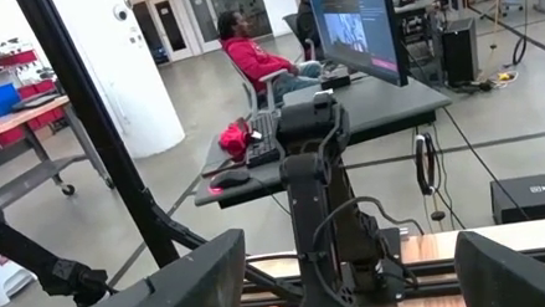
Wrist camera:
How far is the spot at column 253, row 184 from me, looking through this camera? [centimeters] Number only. 117.6
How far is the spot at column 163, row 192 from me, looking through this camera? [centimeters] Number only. 369.0
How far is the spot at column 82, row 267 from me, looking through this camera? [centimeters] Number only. 87.8
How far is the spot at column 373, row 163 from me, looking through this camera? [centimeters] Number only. 298.6
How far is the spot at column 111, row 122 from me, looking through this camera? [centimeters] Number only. 68.8
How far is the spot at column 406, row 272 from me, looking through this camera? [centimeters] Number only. 70.7
